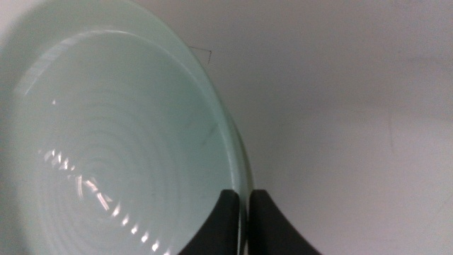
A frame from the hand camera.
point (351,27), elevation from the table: 0.0 cm
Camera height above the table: 16.2 cm
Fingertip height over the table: 4.3 cm
